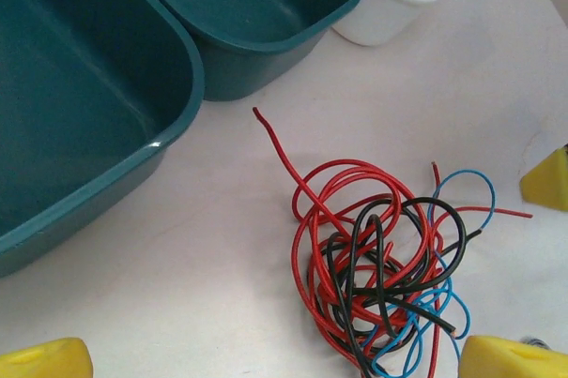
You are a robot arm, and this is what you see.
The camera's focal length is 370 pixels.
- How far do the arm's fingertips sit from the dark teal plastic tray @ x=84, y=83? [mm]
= 201
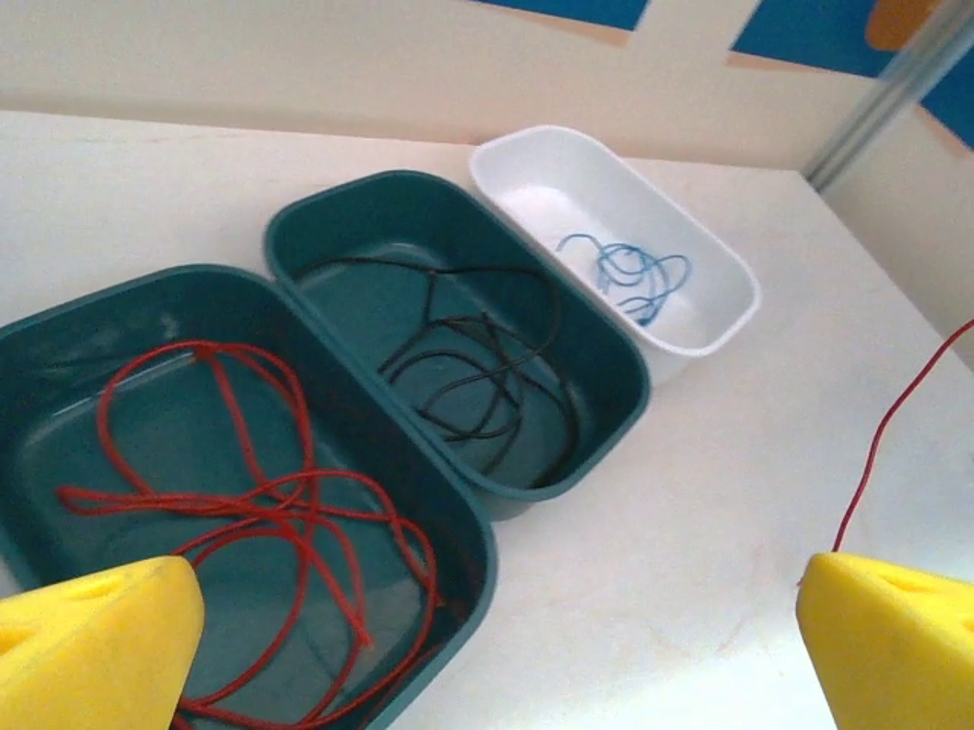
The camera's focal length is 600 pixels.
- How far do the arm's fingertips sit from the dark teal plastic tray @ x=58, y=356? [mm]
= 297
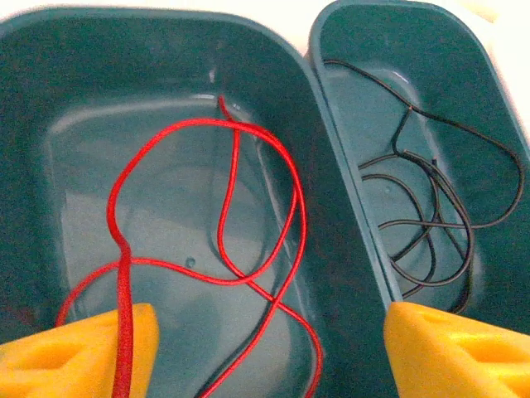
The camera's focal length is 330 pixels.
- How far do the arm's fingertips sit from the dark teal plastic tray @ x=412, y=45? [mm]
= 267
